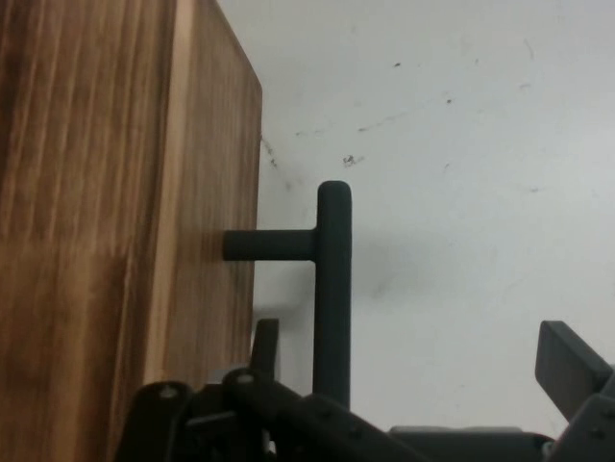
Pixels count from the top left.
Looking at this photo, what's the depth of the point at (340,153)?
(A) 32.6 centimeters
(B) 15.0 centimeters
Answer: A
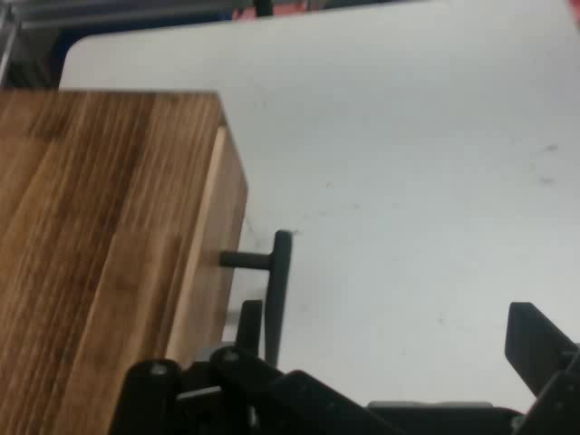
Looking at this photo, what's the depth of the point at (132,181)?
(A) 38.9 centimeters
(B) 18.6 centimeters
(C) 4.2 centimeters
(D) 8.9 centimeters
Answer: A
